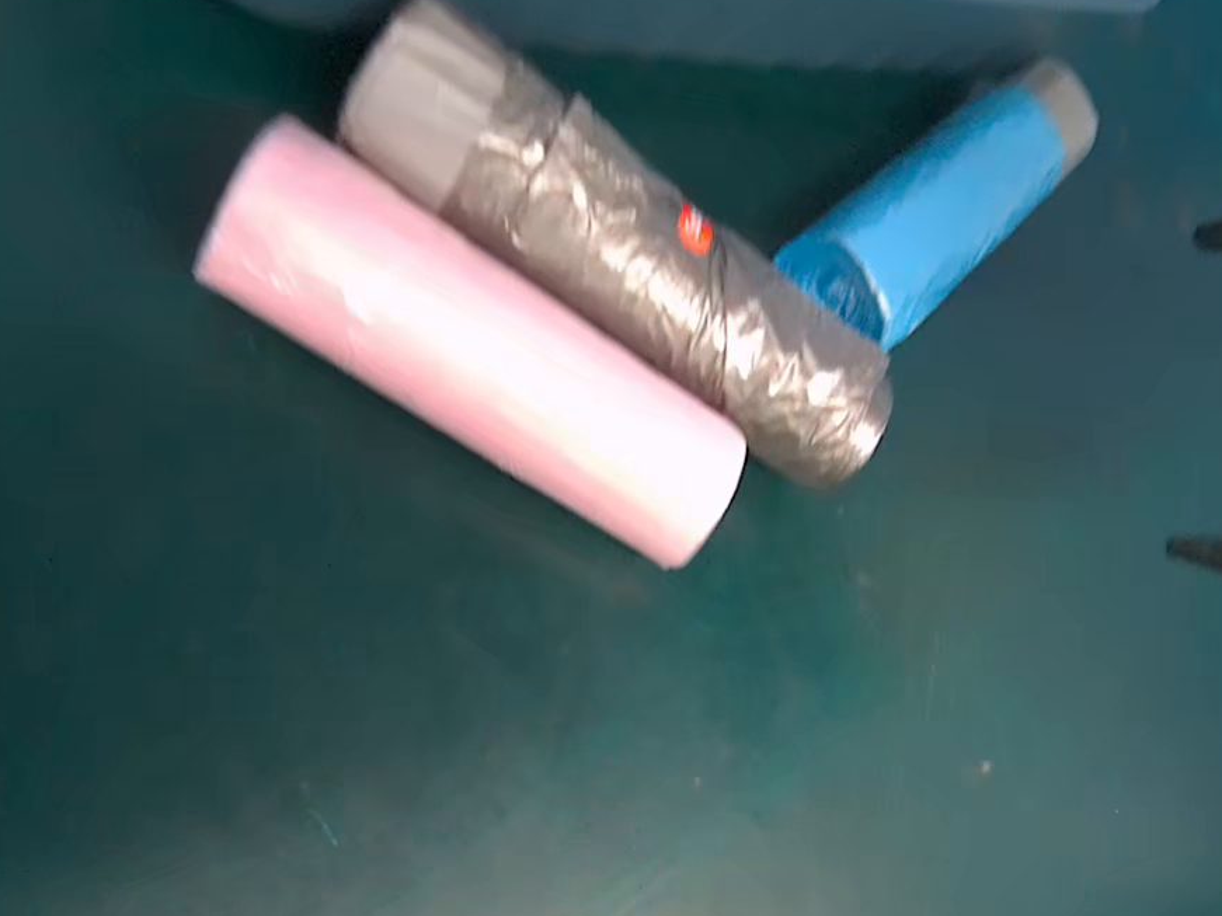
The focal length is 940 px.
Operator: answer left or right: which way must the blue roll at [887, 254] move to be horizontally centred in the image?
Robot: Left
Operator: Which horizontal direction in the frame leads the blue roll at [887, 254] to the pink roll at [316, 254]?
Robot: Left
Operator: Is the grey roll at [494, 149] slimmer than 2.1 centimetres? Return a boolean.
Robot: False
